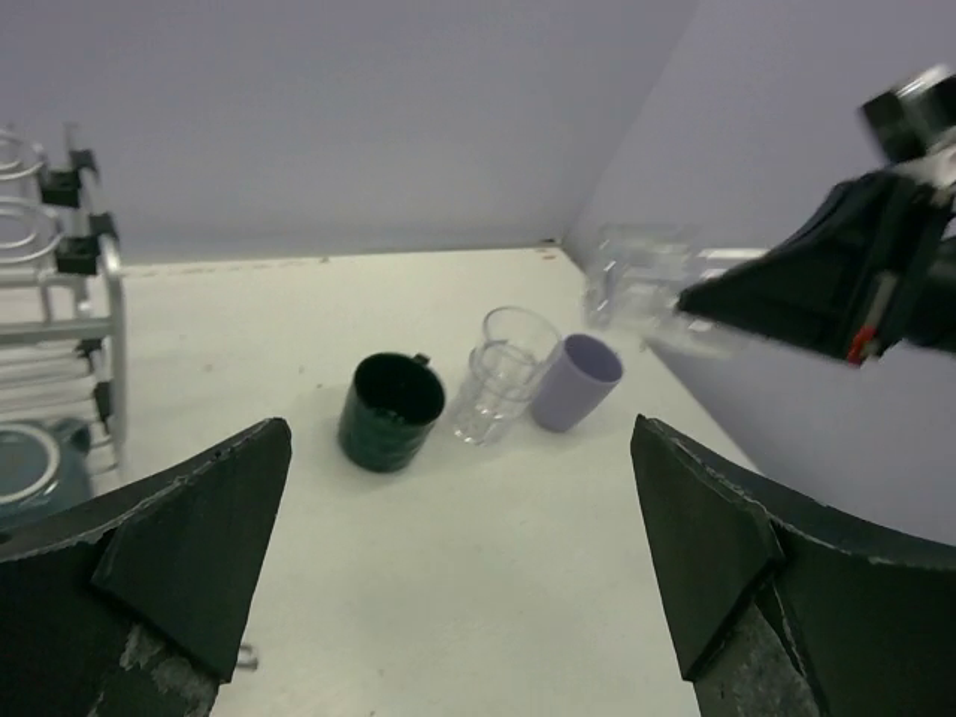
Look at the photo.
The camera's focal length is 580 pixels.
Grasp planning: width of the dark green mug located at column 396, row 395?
Around 3 in across.
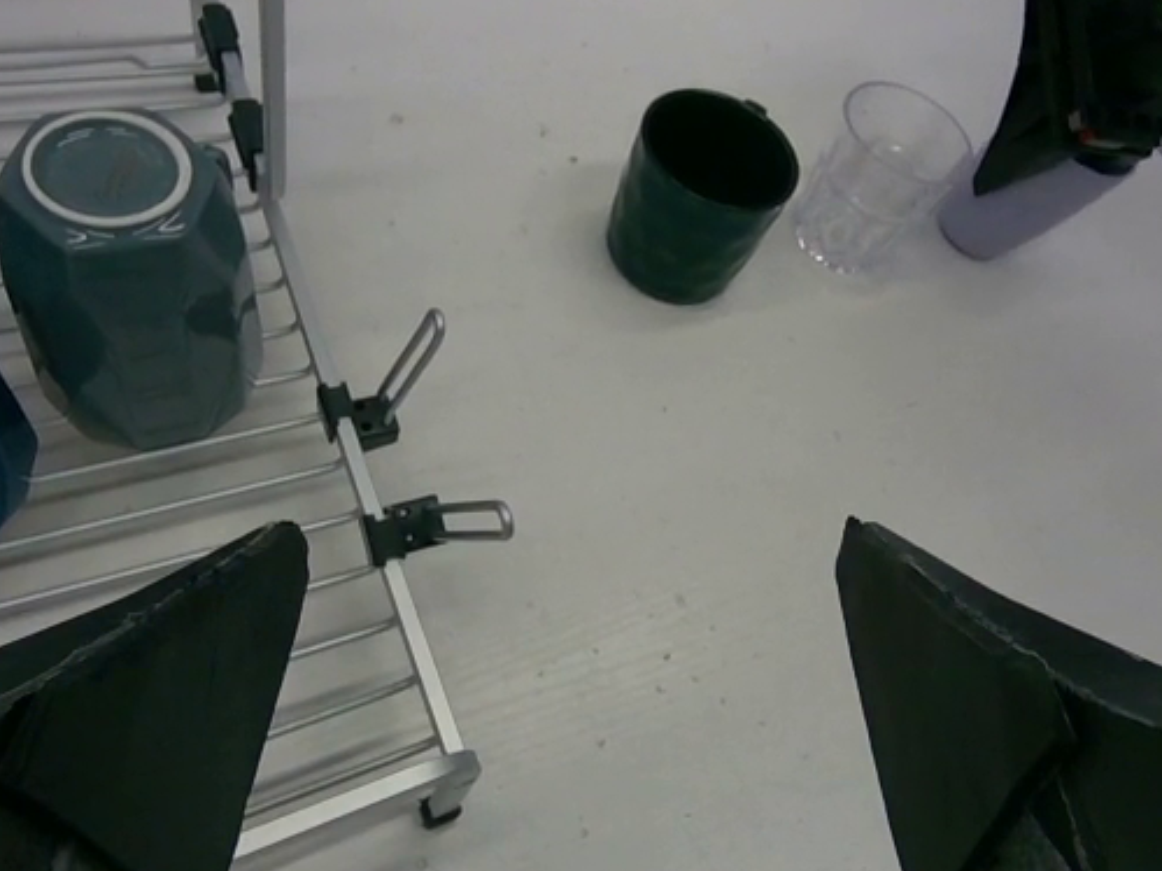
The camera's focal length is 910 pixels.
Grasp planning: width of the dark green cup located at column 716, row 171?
Around 3 in across.
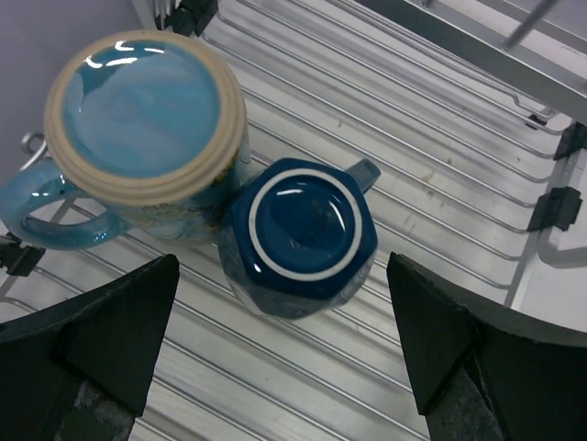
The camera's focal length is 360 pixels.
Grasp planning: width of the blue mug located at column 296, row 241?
Around 3 in across.
